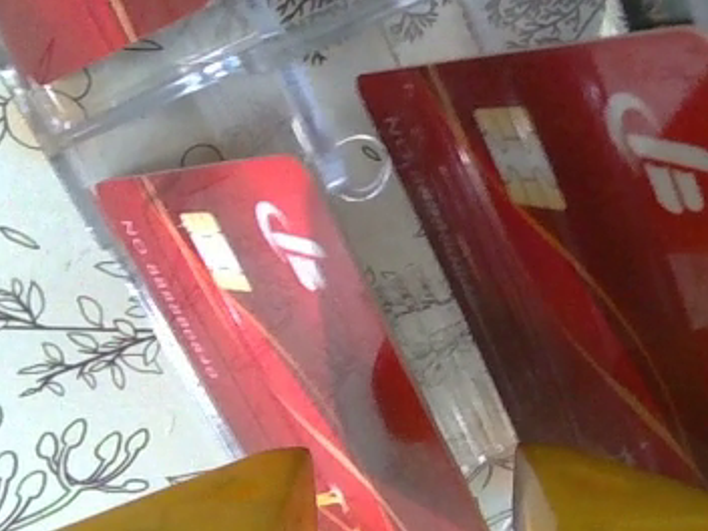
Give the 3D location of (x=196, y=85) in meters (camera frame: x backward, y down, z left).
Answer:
(-0.114, -0.026, 0.023)

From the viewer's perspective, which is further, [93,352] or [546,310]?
[93,352]

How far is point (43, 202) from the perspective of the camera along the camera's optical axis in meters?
0.115

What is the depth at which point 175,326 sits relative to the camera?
11.8 cm

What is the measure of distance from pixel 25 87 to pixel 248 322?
4.8cm

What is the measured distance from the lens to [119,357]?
124 millimetres

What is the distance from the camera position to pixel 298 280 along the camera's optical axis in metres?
0.082

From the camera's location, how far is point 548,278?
3.09 inches

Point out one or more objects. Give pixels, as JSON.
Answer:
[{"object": "clear acrylic rack", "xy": [278, 43]}]

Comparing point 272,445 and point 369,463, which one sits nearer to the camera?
point 369,463

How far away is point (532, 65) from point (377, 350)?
0.032 metres

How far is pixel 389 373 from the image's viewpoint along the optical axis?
80mm

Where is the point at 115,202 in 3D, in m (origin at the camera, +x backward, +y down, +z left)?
(-0.107, -0.009, 0.032)

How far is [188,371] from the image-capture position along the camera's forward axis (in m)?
0.126

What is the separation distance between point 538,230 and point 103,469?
86 millimetres

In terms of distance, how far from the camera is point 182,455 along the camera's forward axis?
131 millimetres

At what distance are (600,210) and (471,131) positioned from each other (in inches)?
0.63

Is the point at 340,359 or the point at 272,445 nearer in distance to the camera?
the point at 340,359
